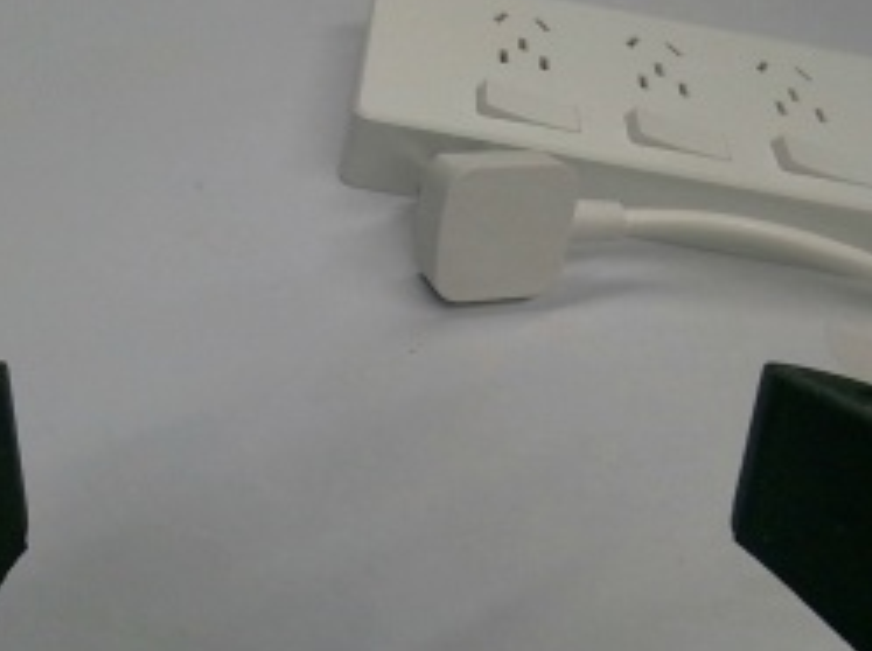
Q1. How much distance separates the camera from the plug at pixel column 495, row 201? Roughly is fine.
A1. 18 centimeters.

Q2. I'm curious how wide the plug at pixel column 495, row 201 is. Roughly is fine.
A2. 4 centimeters.

